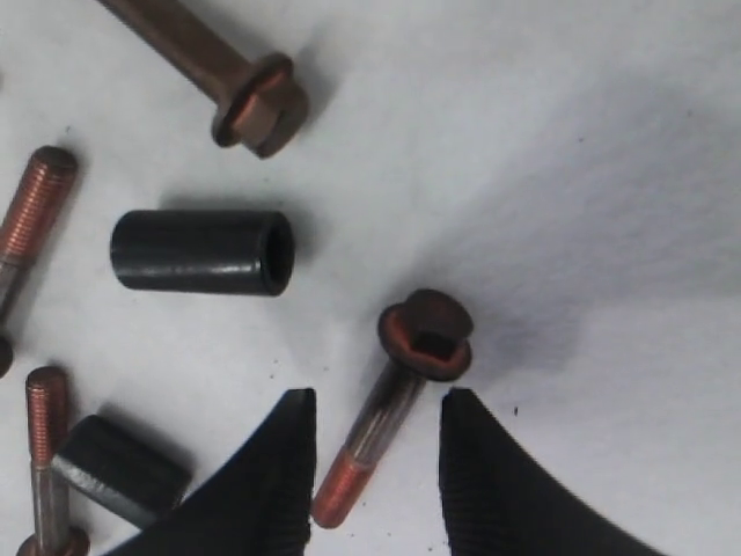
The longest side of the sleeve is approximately 3.7 cm.
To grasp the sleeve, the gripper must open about 1.7 cm.
